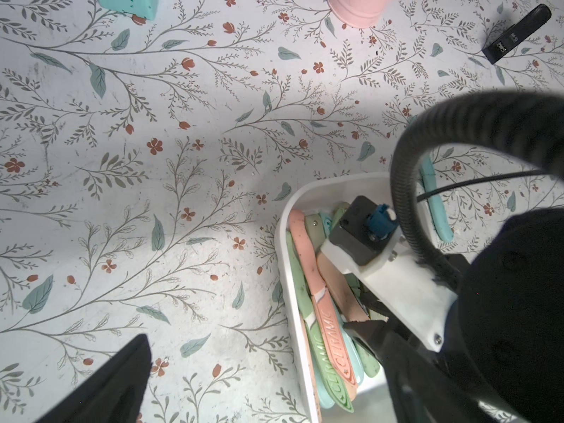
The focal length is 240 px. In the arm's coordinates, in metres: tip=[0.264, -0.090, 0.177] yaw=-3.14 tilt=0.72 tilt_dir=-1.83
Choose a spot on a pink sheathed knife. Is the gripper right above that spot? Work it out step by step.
Pink sheathed knife: pixel (311, 263)
Spot straight below the gripper: (230, 296)
Gap right in the picture ≈ 0.082 m
Gap up in the picture ≈ 0.031 m
Picture right, in the arm's axes = (cos(yaw), sin(yaw)) = (cos(-3.14), sin(-3.14)) = (-1.000, -0.002)
Picture up, in the arm's axes = (-sin(yaw), cos(yaw)) = (0.002, -1.000)
Move = gap right * picture right + gap up * picture up = 0.082 * (-1.000, -0.002) + 0.031 * (0.002, -1.000) = (-0.082, -0.031) m
Target = tip + move = (0.264, -0.090) + (-0.082, -0.031) = (0.182, -0.121) m
Distance to move = sqrt((-0.082)^2 + (-0.031)^2) = 0.088 m
Lined up (within 0.02 m)? 0.088 >= 0.02, so no
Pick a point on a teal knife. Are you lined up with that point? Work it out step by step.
Teal knife: pixel (435, 204)
Spot straight below the gripper: (230, 296)
Gap right in the picture ≈ 0.269 m
Gap up in the picture ≈ 0.105 m
Picture right, in the arm's axes = (cos(yaw), sin(yaw)) = (cos(-3.14), sin(-3.14)) = (-1.000, -0.002)
Picture up, in the arm's axes = (-sin(yaw), cos(yaw)) = (0.002, -1.000)
Move = gap right * picture right + gap up * picture up = 0.269 * (-1.000, -0.002) + 0.105 * (0.002, -1.000) = (-0.269, -0.106) m
Target = tip + move = (0.264, -0.090) + (-0.269, -0.106) = (-0.005, -0.196) m
Distance to move = sqrt((-0.269)^2 + (-0.106)^2) = 0.289 m
Lined up (within 0.02 m)? 0.289 >= 0.02, so no
